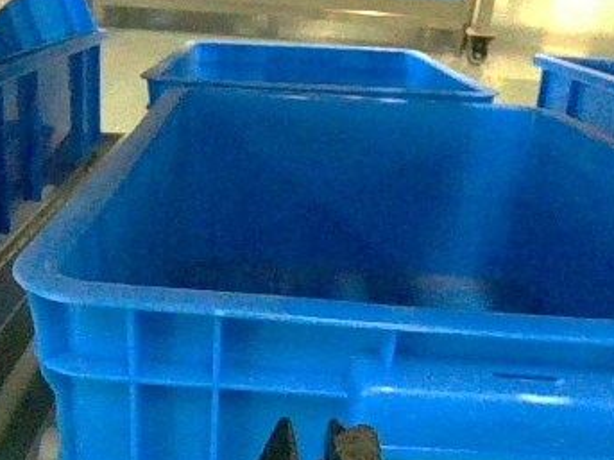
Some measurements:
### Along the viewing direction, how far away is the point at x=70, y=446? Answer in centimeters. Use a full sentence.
In camera coordinates, the point at x=70, y=446 has a depth of 23.3 centimeters.

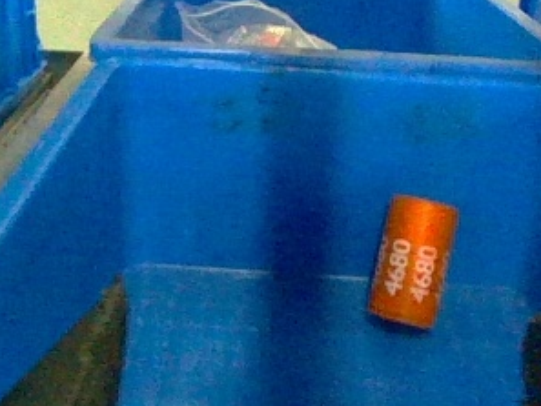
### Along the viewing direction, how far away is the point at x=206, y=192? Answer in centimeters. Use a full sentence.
In camera coordinates, the point at x=206, y=192 has a depth of 50.7 centimeters.

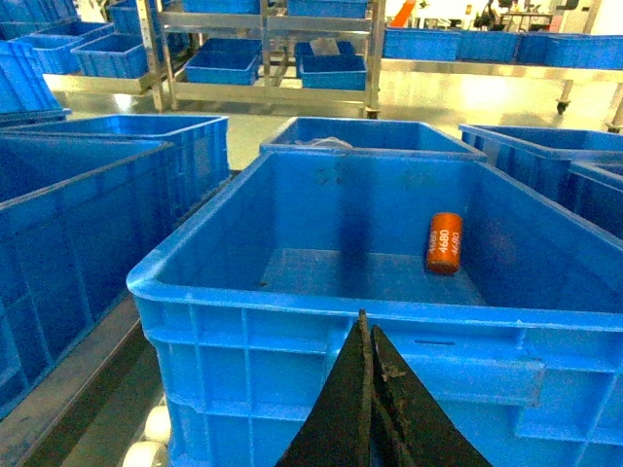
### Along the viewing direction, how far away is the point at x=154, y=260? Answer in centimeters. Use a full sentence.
In camera coordinates, the point at x=154, y=260 has a depth of 22.7 centimeters.

